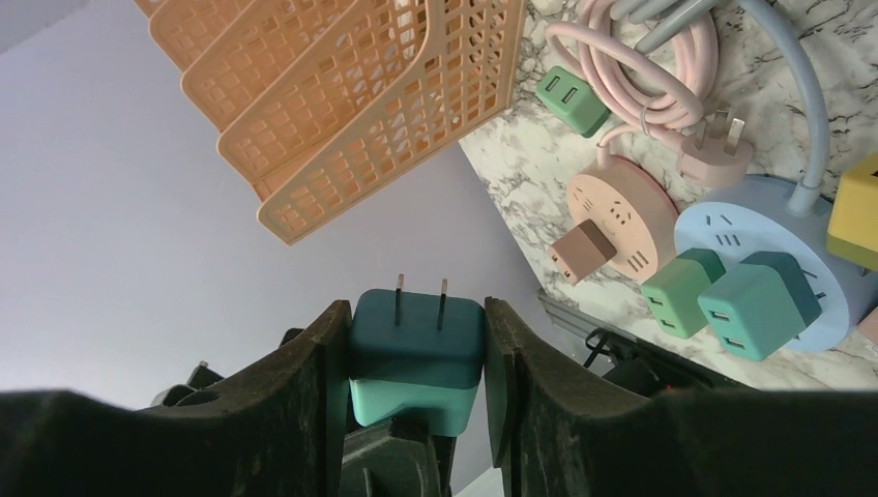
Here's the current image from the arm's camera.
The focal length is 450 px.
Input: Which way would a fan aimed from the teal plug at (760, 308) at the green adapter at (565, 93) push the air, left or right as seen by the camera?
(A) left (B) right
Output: A
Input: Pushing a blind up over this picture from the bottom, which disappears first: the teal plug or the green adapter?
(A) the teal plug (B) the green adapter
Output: A
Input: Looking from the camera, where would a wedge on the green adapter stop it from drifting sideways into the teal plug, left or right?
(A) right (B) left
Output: A
